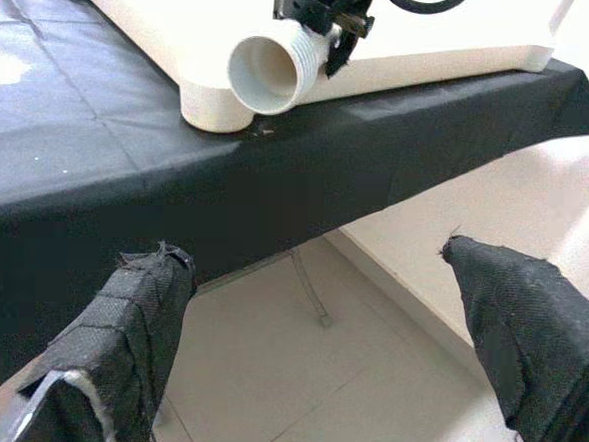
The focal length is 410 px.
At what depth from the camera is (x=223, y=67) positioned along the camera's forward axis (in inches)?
11.20

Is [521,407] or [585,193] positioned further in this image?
[585,193]

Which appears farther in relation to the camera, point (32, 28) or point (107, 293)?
point (32, 28)

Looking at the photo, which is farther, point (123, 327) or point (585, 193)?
point (585, 193)

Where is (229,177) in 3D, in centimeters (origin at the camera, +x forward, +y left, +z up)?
(28.4, 4.5, 3.0)

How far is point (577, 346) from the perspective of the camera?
0.062 metres

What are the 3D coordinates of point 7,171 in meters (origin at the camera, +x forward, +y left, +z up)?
(0.219, 0.156, 0.027)

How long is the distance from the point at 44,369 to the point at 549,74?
0.697 metres

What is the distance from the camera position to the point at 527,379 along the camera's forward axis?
2.80 inches

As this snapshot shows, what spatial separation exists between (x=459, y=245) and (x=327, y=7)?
0.703 feet

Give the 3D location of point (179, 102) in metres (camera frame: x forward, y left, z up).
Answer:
(0.314, 0.089, 0.091)

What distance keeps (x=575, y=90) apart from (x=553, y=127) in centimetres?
6.2

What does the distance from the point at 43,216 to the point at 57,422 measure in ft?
0.620

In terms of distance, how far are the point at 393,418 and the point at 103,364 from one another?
0.934 metres

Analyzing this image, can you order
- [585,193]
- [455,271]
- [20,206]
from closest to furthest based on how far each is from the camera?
1. [455,271]
2. [20,206]
3. [585,193]

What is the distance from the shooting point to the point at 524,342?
0.239ft

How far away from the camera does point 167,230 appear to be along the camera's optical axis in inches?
10.63

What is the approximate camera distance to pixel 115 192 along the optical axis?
238 mm

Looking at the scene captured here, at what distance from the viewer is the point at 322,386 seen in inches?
34.82

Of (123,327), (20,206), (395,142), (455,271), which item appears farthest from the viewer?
(395,142)

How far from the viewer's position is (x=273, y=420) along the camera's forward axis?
820mm

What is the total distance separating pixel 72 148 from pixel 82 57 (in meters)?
0.140

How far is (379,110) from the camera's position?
38.0 centimetres
